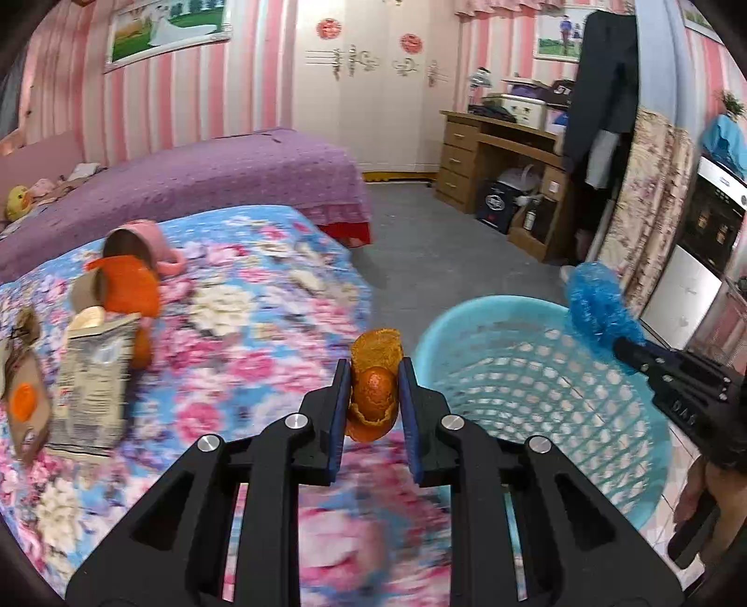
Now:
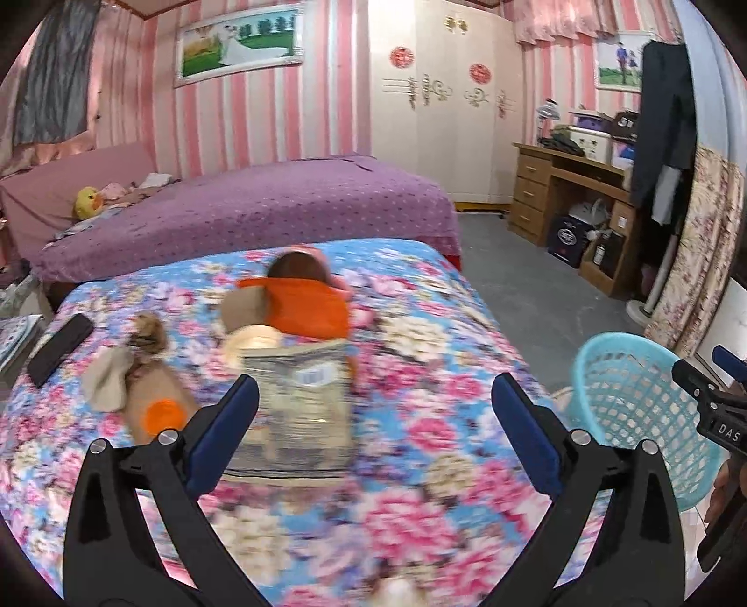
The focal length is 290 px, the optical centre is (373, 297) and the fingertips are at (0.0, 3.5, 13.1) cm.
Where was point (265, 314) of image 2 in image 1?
[102, 295]
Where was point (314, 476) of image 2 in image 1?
[92, 453]
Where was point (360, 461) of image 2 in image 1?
[128, 443]
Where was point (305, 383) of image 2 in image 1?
[103, 360]
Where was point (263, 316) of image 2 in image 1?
[100, 297]
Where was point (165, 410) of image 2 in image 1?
[25, 394]
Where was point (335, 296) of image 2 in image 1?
[149, 270]
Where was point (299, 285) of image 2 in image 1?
[121, 263]
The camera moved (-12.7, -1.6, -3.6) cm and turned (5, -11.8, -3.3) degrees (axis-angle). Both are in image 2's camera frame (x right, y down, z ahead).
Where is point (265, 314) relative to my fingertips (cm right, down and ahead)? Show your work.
In image 1: (102, 295)
Lens distortion: too large to triangulate
Estimated depth ≈ 29.9 cm
Right of the camera ≈ -11.7 cm
Down from the camera ≈ 1.8 cm
From the fingertips = (right, down, depth) - fingertips = (-11.7, 1.8, 29.9) - (0.0, 3.5, 13.1) = (-11.7, -1.7, 16.8) cm
Between the fingers? no
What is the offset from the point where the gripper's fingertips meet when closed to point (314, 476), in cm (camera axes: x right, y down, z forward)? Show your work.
In image 1: (92, 453)
Lens distortion: too large to triangulate
Estimated depth ≈ 15.7 cm
Right of the camera ≈ -3.7 cm
Down from the camera ≈ 11.5 cm
From the fingertips = (right, down, depth) - fingertips = (-3.7, 11.5, 15.7) - (0.0, 3.5, 13.1) = (-3.7, 8.0, 2.6) cm
Between the fingers? no
